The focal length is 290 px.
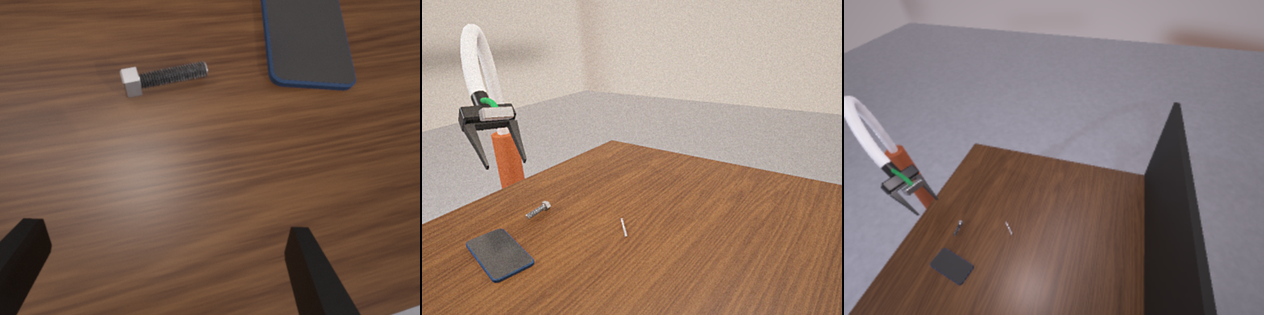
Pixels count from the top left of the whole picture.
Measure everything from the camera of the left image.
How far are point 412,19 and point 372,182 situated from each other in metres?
0.179

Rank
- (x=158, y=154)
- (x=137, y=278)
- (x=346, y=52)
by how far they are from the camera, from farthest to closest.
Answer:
(x=346, y=52) > (x=158, y=154) > (x=137, y=278)

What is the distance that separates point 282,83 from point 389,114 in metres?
0.092

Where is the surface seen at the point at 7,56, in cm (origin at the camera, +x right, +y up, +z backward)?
(-14.3, 7.2, -20.5)

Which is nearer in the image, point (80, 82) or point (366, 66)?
point (80, 82)

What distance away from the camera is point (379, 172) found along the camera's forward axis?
217 mm

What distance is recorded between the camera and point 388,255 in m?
0.197

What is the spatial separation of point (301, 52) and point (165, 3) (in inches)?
4.71

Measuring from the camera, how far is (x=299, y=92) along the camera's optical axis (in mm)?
231

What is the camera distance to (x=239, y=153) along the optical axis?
206mm

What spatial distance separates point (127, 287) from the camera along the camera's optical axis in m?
0.168

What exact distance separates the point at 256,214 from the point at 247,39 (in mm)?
144

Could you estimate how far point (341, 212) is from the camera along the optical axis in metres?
0.202

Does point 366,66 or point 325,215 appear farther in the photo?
point 366,66

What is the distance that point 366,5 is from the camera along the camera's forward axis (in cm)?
27.5

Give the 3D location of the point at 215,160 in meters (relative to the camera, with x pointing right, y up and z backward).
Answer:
(0.004, -0.002, -0.202)

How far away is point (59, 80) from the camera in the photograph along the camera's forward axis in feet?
0.672
